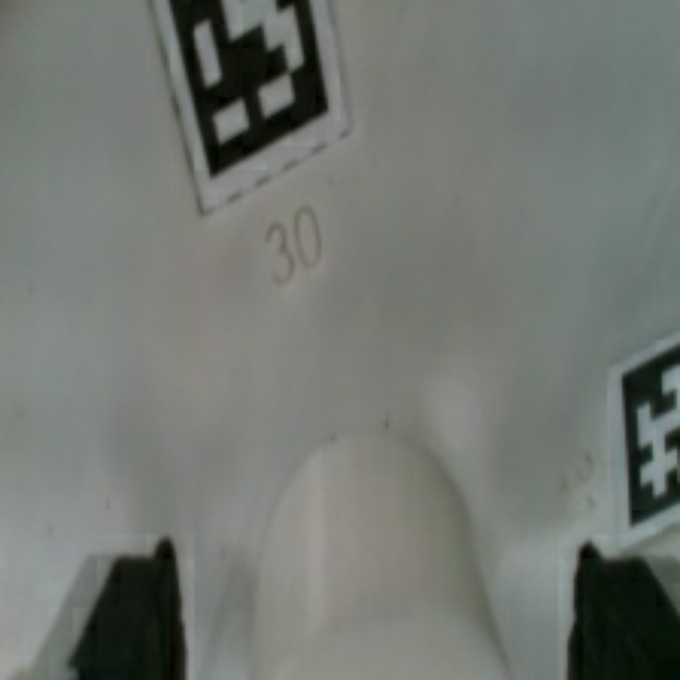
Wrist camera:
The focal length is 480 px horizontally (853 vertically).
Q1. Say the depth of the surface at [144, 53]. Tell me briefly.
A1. About 7.2 centimetres from the camera.

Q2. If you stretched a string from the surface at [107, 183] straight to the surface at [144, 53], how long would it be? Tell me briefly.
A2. Best guess: 1.3 centimetres.

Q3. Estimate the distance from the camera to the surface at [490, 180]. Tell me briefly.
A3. Somewhere near 8.0 centimetres.

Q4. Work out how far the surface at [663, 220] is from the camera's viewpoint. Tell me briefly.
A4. It's about 8.3 centimetres away.

